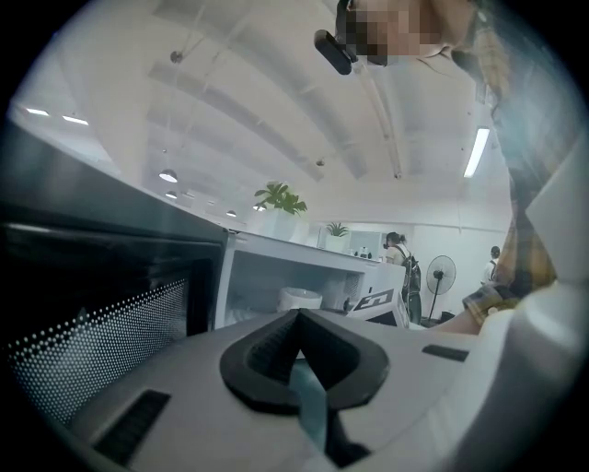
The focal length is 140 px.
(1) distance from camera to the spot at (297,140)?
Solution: Along the camera's viewing axis, the spot at (297,140) is 303.3 cm out.
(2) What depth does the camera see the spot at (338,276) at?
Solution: The estimated depth of the spot at (338,276) from the camera is 37.2 cm.
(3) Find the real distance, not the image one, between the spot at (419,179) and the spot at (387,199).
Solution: The real-world distance between the spot at (419,179) and the spot at (387,199) is approximately 101.4 cm.
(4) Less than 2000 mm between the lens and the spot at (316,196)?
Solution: No.
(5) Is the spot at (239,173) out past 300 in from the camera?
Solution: No.
